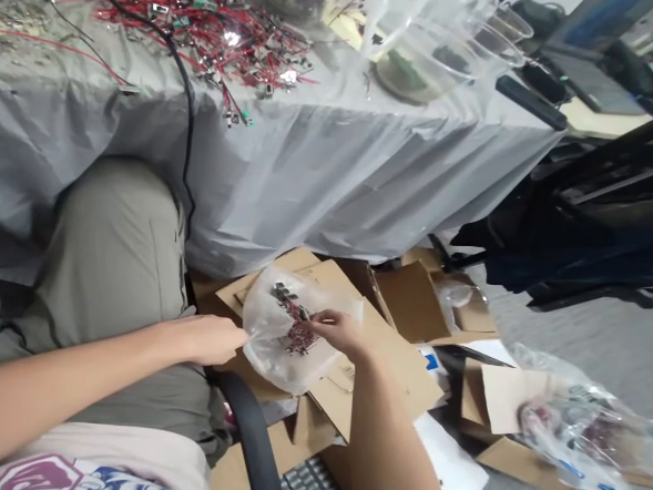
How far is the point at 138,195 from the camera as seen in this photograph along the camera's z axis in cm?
39.9

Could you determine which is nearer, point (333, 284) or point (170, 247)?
point (170, 247)

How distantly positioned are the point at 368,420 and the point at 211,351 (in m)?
0.247

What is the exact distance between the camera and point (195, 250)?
0.702 meters

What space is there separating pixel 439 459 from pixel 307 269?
90.4 cm

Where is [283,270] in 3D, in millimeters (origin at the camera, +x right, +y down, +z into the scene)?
(-103, 81, 834)

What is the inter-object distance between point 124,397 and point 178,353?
7.8 cm

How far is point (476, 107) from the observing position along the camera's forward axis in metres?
0.640

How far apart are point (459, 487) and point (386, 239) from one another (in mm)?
1025

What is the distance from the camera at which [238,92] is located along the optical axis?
1.158 ft

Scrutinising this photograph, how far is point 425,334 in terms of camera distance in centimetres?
113.1

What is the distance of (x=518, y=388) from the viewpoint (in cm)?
130.5

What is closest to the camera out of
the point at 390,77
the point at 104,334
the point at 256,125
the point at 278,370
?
the point at 104,334

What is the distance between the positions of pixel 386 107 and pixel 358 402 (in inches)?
20.10

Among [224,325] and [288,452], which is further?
[288,452]

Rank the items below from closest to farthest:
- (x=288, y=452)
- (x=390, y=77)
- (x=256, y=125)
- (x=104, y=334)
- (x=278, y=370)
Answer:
(x=104, y=334)
(x=256, y=125)
(x=390, y=77)
(x=278, y=370)
(x=288, y=452)

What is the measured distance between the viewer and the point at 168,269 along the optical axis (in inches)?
15.84

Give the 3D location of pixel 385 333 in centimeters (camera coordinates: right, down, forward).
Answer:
(13.7, 28.8, 89.4)

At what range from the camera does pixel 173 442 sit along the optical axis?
0.954ft

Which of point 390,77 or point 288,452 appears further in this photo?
point 288,452

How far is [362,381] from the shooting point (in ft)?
1.668

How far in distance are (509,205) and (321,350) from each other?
0.750 m

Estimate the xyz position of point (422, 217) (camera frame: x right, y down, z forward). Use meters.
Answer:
(0.210, -0.078, 0.918)
